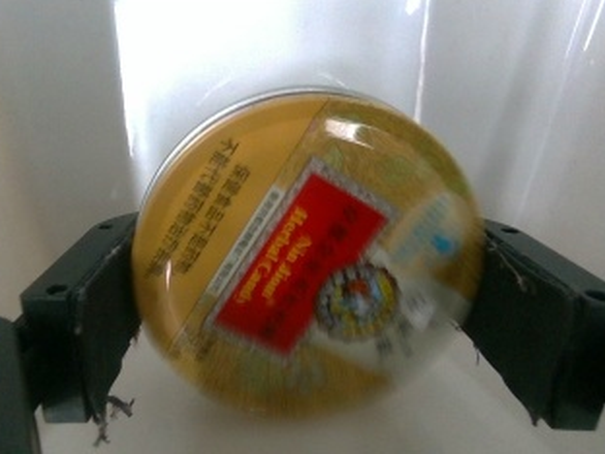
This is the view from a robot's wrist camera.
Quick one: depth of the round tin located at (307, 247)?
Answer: 6.8 cm.
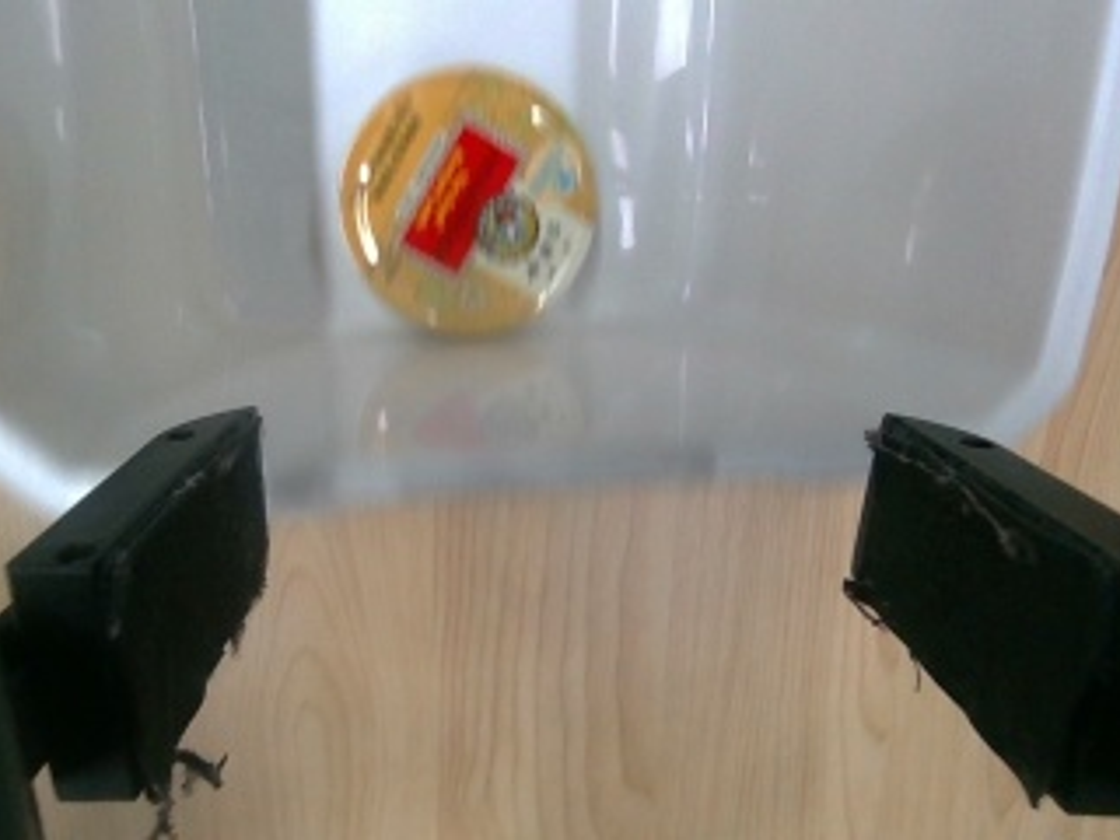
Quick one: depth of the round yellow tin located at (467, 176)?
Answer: 19.5 cm.
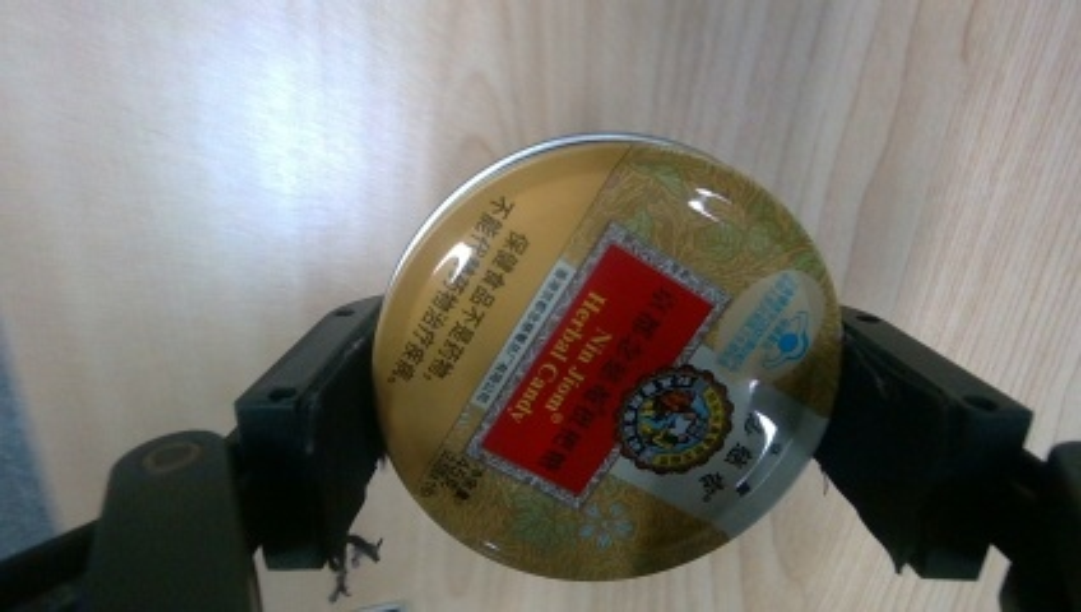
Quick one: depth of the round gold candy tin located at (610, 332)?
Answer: 6.7 cm.
